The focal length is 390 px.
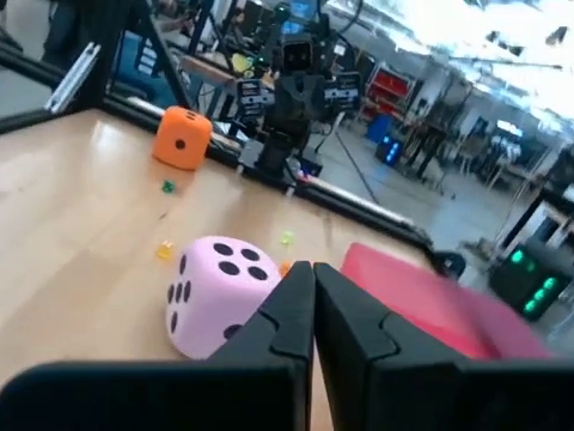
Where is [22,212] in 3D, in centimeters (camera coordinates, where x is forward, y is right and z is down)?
(37.5, -26.2, -0.3)

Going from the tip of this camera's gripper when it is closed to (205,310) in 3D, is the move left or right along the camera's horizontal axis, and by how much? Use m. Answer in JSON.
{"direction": "left", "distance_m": 0.069}

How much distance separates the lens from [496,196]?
15.711ft

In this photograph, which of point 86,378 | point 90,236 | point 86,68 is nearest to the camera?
point 86,378

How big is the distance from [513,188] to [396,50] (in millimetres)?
2192

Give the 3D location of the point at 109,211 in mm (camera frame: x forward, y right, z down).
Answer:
(446, -207, -5)

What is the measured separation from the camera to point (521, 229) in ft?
12.951

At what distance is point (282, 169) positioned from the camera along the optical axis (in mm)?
772

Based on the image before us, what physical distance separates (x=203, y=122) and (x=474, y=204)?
492.2cm

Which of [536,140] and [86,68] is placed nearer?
[86,68]

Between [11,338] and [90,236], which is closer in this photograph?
[11,338]

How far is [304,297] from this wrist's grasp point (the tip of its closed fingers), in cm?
2.8

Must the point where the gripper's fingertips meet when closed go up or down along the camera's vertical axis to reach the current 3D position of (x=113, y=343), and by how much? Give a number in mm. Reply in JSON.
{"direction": "down", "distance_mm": 80}

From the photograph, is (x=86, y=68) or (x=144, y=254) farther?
(x=86, y=68)

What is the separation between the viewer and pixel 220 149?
0.746m

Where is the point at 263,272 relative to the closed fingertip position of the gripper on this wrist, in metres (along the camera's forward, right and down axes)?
(0.210, -0.027, 0.028)

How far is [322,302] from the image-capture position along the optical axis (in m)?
0.086

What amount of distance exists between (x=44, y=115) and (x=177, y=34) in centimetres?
165.8

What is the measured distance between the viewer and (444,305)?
57.2cm

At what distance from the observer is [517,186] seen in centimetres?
469.7

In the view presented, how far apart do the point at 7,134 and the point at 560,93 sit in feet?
17.492

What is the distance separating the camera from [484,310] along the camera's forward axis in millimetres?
572

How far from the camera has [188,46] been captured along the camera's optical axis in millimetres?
2026

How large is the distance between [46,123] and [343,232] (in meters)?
0.520

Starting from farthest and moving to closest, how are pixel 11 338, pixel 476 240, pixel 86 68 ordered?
pixel 476 240 → pixel 86 68 → pixel 11 338

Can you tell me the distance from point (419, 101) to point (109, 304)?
5.084 meters

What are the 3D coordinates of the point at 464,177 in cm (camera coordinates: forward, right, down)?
(491.2, 223.1, -47.5)
